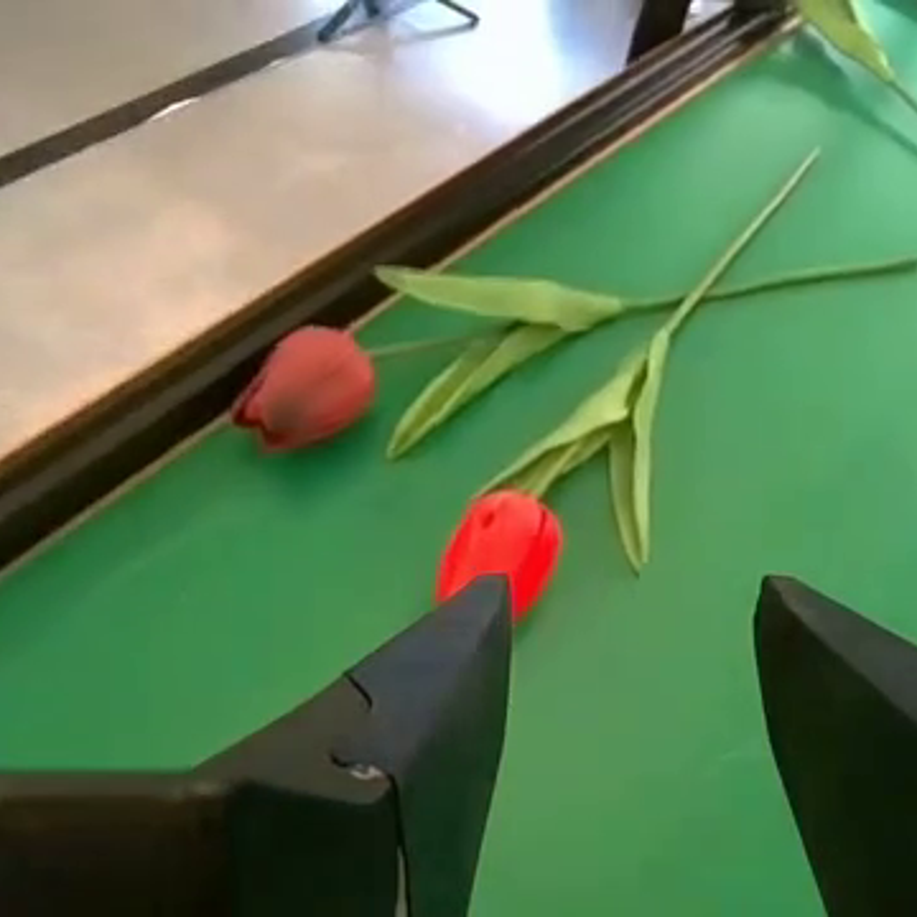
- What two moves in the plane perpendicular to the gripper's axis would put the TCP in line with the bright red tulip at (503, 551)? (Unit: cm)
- 2.9 cm to the left / 5.1 cm down
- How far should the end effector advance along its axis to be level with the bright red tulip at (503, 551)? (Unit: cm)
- 12.4 cm
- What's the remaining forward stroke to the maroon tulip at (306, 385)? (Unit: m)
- 0.157 m
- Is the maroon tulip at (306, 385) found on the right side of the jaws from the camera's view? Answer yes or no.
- no
